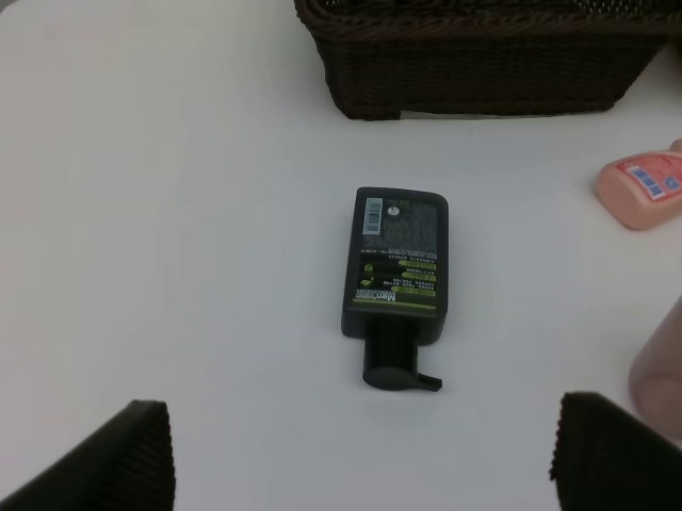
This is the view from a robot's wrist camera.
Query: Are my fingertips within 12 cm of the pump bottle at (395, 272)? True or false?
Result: False.
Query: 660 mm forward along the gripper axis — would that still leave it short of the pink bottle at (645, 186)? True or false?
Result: False.
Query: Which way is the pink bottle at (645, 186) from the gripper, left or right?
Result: right
